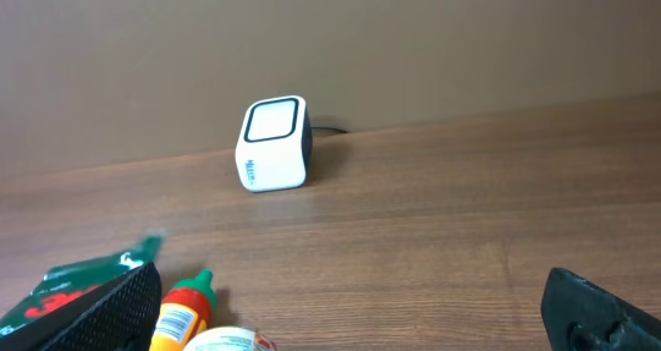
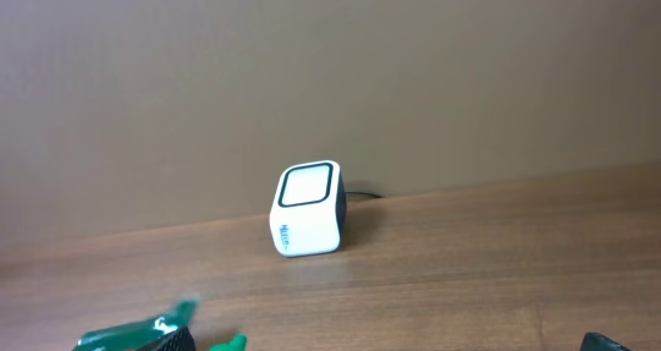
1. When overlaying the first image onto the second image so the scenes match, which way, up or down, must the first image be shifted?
down
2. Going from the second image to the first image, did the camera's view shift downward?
yes
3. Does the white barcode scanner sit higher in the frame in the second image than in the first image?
no
